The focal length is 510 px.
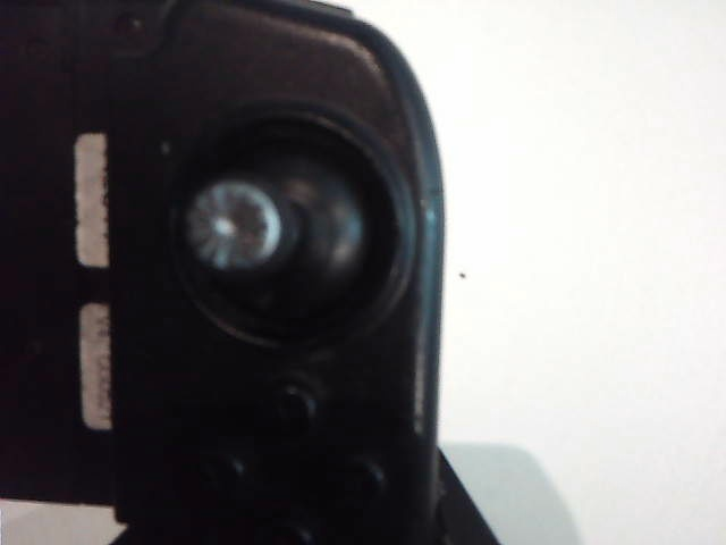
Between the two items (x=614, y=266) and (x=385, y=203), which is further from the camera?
(x=614, y=266)

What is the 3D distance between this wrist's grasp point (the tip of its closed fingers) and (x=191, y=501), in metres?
0.027

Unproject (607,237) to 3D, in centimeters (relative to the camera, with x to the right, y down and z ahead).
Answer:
(4.6, -0.6, 9.9)

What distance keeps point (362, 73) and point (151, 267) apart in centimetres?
4.0

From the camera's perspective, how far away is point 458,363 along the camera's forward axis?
10.7cm

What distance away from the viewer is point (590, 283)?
0.102m

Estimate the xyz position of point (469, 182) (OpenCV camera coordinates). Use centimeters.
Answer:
(1.9, -1.7, 9.9)

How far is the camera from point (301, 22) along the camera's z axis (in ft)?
0.230

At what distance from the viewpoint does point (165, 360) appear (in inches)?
2.93

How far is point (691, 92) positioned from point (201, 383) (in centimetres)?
9.6

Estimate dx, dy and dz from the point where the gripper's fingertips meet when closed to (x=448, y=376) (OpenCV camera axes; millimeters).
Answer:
(25, -15, 12)

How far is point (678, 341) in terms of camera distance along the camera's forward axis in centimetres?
10.3

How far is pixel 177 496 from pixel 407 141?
0.061 m

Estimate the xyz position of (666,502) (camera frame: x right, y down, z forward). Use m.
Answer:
(0.063, 0.049, 0.110)

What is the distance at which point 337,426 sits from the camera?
0.073m

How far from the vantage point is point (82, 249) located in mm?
83

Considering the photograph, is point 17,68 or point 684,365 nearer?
point 17,68

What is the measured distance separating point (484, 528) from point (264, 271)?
5.1 centimetres

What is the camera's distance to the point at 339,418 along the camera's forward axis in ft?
0.241

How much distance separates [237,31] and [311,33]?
0.010 meters

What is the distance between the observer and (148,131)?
2.87 inches

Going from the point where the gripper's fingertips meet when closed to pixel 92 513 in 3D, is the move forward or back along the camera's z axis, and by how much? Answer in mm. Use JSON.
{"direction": "forward", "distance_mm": 29}

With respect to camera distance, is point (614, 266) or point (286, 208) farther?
point (614, 266)

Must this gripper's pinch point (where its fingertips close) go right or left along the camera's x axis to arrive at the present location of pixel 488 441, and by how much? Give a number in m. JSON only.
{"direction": "right", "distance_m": 0.034}
